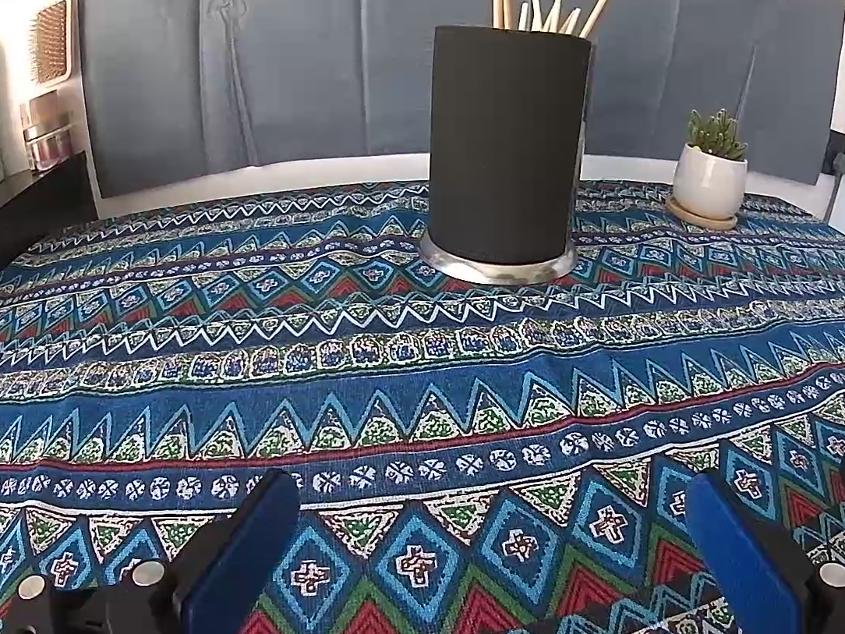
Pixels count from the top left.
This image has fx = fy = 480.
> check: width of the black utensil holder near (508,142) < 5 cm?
no
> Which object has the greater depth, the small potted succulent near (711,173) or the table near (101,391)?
the small potted succulent
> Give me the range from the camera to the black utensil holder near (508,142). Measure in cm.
approx. 26.9 cm
